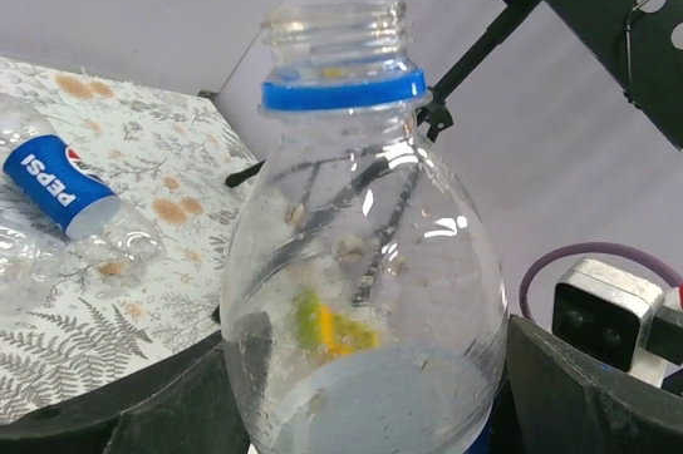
[request] If the camera were focused on the bottle at (107, 231), would switching to the blue cap at (280, 97) mean focusing nearer? Answer in JSON.
[reply] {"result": "yes"}
[request] Suppose the lens faces north horizontally: is the bottle at (107, 231) more to the west or east of the image centre? Answer in JSON.
[reply] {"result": "west"}
[request] Would it be incorrect to say the blue cap at (280, 97) sits farther from the lens than the bottle at (107, 231)? Answer in JSON.
[reply] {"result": "yes"}
[request] After a horizontal flip of the picture, would the blue cap at (280, 97) sit further to the left or right than the bottle at (107, 231)? Answer in JSON.
[reply] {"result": "left"}
